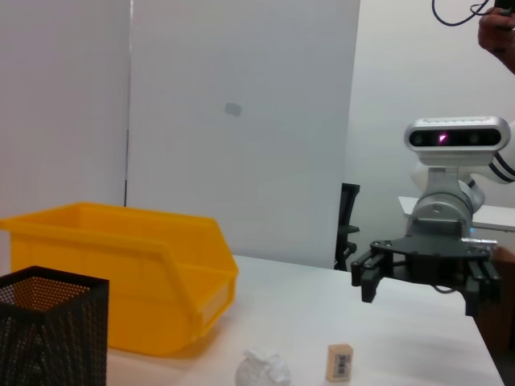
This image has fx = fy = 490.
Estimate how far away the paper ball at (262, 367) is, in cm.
42.1
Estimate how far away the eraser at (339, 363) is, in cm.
45.1
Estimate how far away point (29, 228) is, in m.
0.479
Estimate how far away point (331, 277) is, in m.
0.773
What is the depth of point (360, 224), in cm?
272.0
